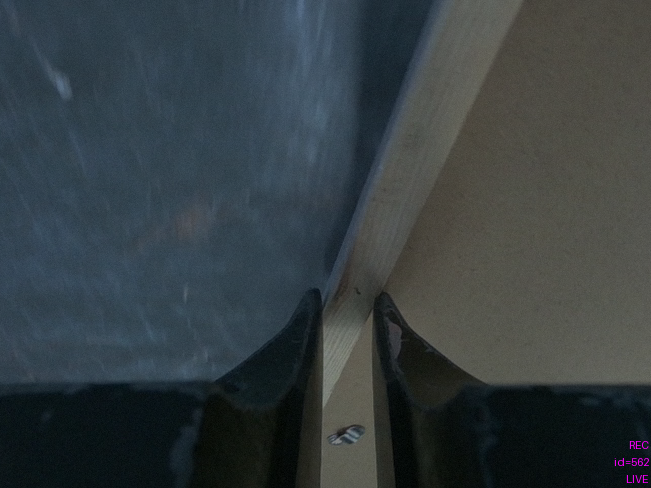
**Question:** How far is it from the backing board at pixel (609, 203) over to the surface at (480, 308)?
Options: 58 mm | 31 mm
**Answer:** 58 mm

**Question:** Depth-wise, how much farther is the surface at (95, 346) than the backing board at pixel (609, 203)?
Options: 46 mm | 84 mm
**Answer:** 84 mm

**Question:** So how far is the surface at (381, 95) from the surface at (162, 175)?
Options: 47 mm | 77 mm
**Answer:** 77 mm

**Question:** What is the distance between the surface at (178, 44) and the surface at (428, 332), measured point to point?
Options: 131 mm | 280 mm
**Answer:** 131 mm

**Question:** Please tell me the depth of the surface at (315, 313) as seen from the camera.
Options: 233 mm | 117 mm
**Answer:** 117 mm

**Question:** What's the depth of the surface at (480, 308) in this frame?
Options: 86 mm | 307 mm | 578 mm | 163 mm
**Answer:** 163 mm

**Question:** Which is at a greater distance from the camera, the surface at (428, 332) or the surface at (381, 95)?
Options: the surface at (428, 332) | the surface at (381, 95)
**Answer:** the surface at (428, 332)

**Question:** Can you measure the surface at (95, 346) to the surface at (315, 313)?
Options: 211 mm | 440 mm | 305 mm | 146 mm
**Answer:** 146 mm

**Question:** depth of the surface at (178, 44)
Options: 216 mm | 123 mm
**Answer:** 123 mm

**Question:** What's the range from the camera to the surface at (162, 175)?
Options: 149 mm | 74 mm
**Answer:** 149 mm

